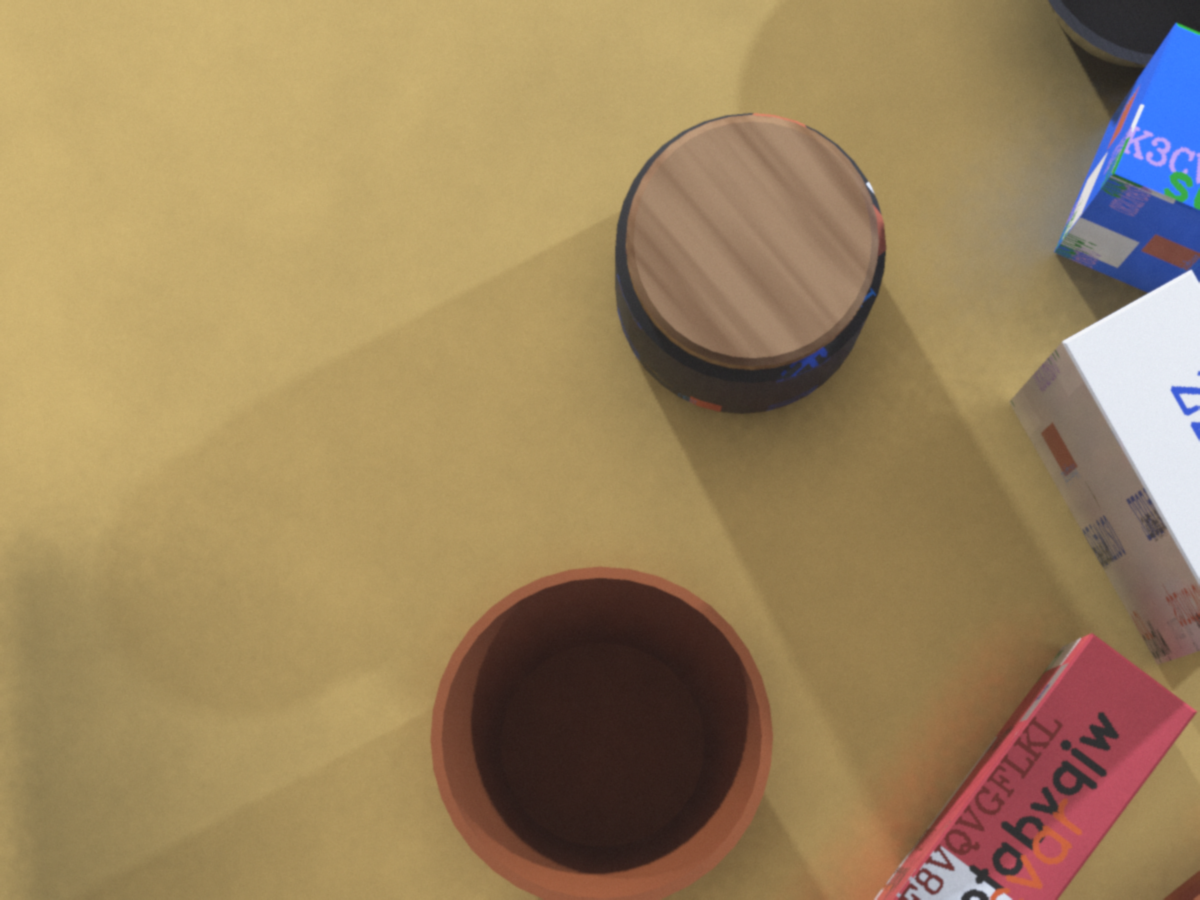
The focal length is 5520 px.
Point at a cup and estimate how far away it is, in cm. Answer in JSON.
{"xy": [601, 736], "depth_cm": 157.6}
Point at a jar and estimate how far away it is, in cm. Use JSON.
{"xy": [747, 262], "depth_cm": 145.8}
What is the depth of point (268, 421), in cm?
158.7
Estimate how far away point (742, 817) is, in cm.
147.3
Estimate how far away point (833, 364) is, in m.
1.523
